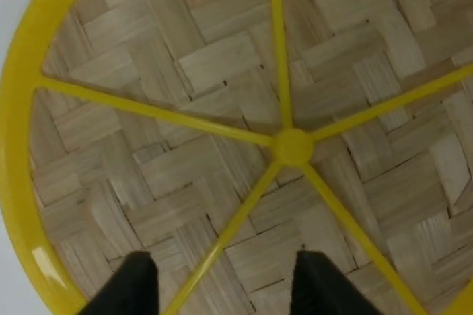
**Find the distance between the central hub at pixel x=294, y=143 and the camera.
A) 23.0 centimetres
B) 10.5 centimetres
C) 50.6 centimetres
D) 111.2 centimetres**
A

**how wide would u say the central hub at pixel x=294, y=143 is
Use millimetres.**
15 millimetres.

